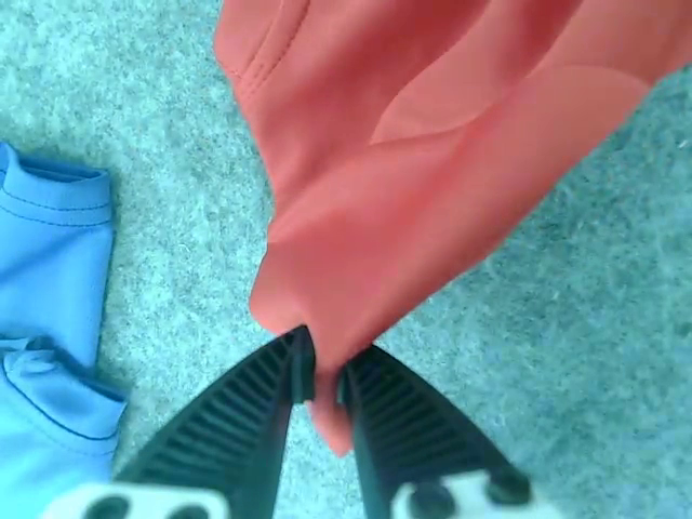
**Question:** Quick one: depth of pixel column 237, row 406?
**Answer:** 10.0 cm

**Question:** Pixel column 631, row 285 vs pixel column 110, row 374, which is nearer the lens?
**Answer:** pixel column 631, row 285

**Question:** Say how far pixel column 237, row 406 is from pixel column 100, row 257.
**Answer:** 12.5 cm

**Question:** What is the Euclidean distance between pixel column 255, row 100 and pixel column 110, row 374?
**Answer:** 13.7 cm

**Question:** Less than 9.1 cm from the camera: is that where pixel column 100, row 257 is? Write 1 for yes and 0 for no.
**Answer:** 0

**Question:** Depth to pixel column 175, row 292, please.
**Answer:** 20.4 cm

